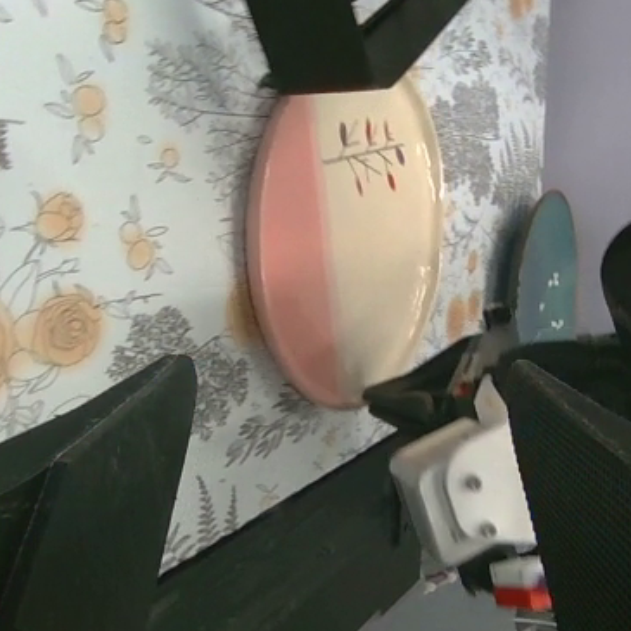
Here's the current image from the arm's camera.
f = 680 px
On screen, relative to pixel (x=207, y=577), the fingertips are higher.
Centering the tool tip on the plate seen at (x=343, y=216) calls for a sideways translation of 0.5 centimeters left.
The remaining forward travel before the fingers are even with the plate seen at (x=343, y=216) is 20.4 centimeters.
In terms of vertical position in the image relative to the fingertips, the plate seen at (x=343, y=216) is further up.
